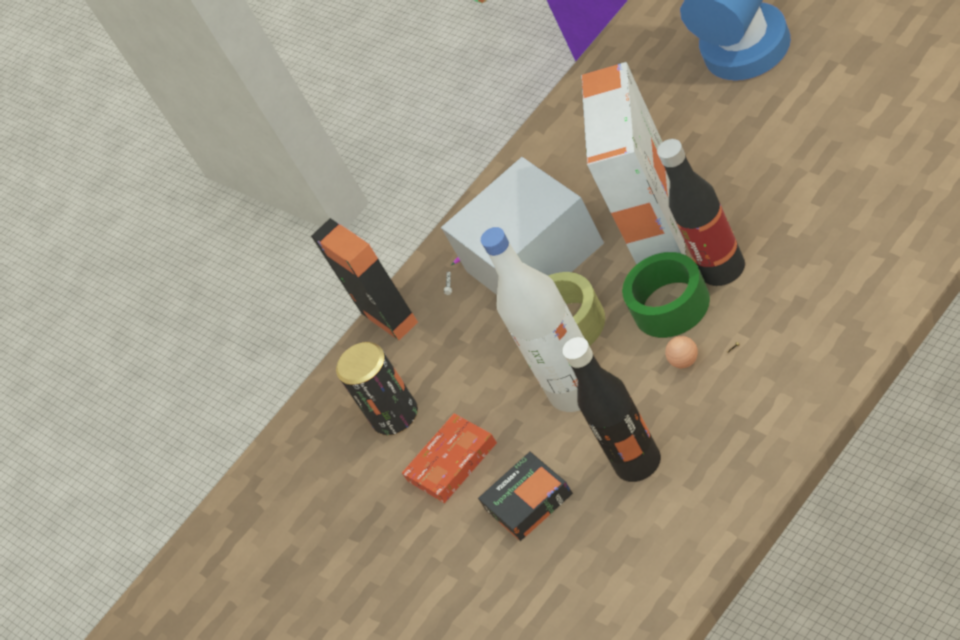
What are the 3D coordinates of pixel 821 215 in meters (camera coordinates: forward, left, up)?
(2.798, -0.437, 0.134)

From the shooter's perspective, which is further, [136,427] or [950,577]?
[136,427]

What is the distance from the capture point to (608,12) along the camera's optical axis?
4.192 meters

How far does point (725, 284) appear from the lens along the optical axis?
9.133 feet

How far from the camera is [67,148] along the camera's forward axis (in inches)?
192.54

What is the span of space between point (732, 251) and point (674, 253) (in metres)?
0.076

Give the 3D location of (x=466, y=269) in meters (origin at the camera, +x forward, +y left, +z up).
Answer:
(2.959, 0.018, 0.068)

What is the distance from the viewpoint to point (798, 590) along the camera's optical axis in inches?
136.74

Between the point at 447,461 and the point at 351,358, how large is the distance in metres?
0.180

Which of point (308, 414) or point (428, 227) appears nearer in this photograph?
point (308, 414)

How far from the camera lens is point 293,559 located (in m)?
2.765

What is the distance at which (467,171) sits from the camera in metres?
4.362

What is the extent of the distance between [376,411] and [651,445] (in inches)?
14.92

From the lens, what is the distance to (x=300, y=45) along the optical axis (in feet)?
15.790

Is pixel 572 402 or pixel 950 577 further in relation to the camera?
pixel 950 577

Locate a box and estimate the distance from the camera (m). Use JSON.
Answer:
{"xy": [528, 222], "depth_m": 2.846}

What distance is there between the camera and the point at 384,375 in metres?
2.760

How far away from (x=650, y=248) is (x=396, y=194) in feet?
5.405
